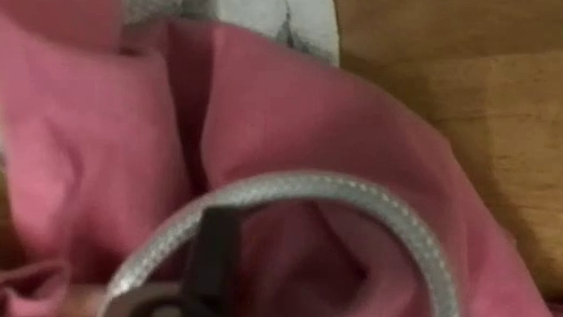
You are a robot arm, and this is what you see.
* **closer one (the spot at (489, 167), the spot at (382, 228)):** the spot at (382, 228)
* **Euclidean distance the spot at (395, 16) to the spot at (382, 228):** 7.3cm
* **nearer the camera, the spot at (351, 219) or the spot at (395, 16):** the spot at (351, 219)
